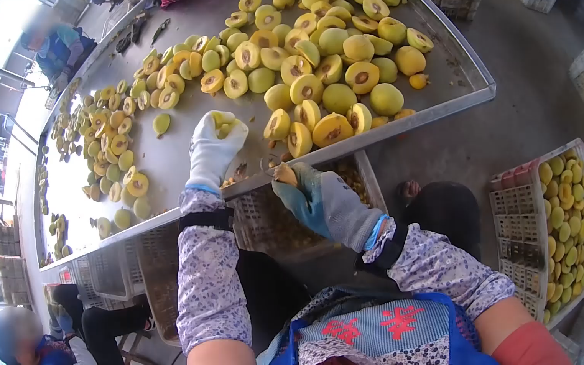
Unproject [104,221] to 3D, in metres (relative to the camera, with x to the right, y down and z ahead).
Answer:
(-0.556, 0.117, 0.531)

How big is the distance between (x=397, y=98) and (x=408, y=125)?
0.073 metres

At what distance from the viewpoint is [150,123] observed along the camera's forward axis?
0.548 meters

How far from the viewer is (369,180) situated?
20.00 inches

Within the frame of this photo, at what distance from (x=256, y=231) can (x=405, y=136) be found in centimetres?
53.7

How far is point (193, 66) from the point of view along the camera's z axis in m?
0.467

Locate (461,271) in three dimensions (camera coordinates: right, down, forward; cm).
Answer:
(21.2, 11.0, 22.2)

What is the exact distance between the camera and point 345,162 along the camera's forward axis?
66.6 cm

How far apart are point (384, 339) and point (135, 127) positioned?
2.464ft

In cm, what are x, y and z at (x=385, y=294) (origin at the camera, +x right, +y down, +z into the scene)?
(15.2, 18.0, 32.7)

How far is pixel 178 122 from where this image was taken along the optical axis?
0.508m

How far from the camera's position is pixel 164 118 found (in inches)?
19.95

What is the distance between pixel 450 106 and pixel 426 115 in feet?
0.166

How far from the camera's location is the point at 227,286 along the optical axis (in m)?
0.292

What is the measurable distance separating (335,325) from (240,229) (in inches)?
14.46

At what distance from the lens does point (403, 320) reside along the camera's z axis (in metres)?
0.210

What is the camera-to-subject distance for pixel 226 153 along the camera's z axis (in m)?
0.356
